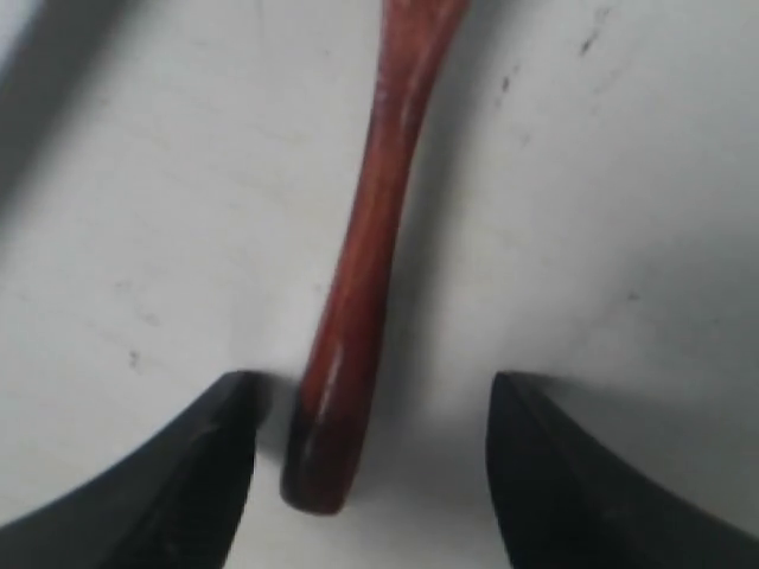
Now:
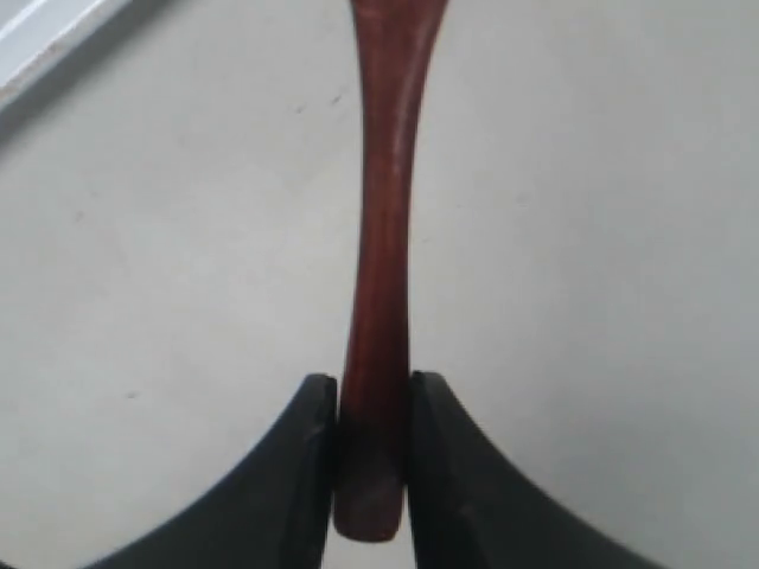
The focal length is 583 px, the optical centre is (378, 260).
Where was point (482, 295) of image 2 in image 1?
out of view
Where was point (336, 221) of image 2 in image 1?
[603, 285]
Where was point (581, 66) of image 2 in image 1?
out of view
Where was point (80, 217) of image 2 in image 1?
[122, 365]
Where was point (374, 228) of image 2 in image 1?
moved
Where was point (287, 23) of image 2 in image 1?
out of view
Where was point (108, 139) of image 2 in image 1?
[124, 223]
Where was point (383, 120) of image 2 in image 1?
moved
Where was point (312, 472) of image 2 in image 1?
on the gripper
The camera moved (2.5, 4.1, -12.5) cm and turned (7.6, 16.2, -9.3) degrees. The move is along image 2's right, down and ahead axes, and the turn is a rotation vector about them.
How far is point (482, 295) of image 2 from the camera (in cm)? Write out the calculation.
Same point in image 1: out of view, so can't triangulate
Depth ≈ 27.0 cm
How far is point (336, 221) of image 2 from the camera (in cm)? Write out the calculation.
Same point in image 1: (603, 285)
Lens distortion: small
Corrected for the turn = (603, 285) rotated by (-7.6, -16.2, 9.3) degrees = (418, 381)
Parallax in y = 381 − 221 = 160 px
Pixels from centre = 381 − 260 = 121 px
Depth = (focal length × move down − pixels from centre × move ahead) / parallax = (583 × 4.1 − 121 × (-12.5)) / 160 = (2390.3 − (-1512.5)) / 160 = 3902.8 / 160 = 24.4 cm
